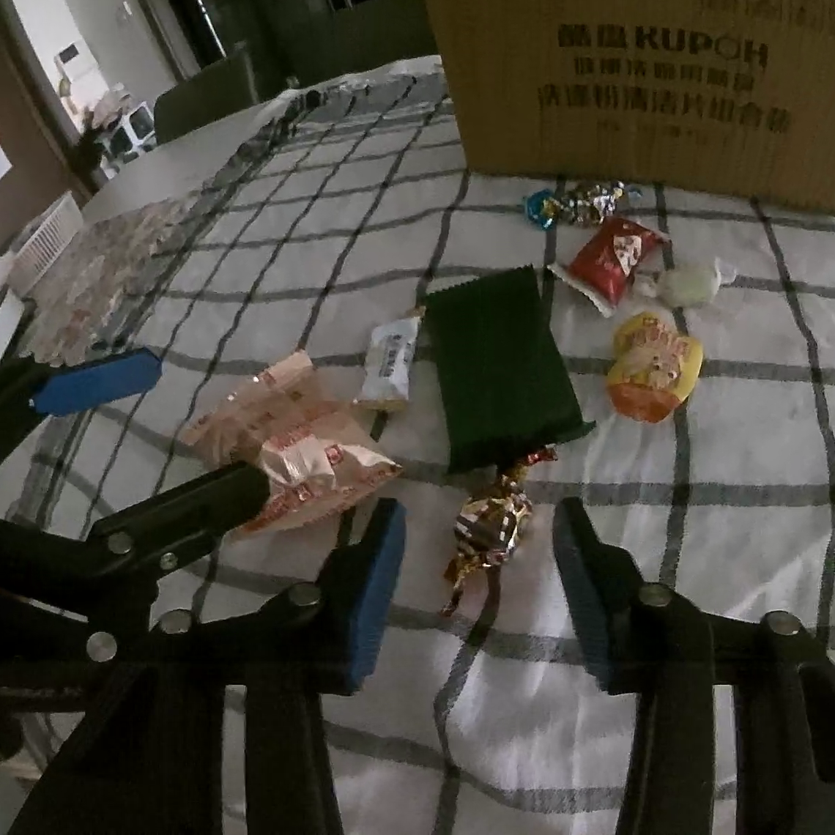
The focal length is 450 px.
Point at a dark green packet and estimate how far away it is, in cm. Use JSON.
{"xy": [510, 403], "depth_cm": 15.7}
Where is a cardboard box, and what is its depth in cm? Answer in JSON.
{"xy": [697, 59], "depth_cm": 15.0}
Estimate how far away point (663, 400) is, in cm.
14.0
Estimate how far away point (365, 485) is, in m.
0.147
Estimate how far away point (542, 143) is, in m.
0.224
